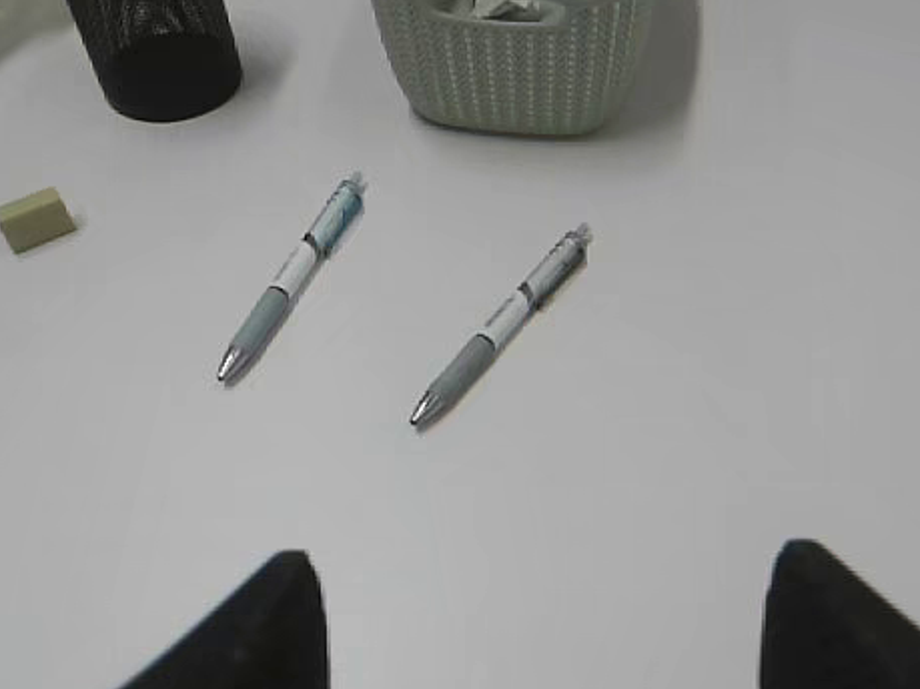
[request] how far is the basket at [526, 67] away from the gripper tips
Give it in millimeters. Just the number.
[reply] 433
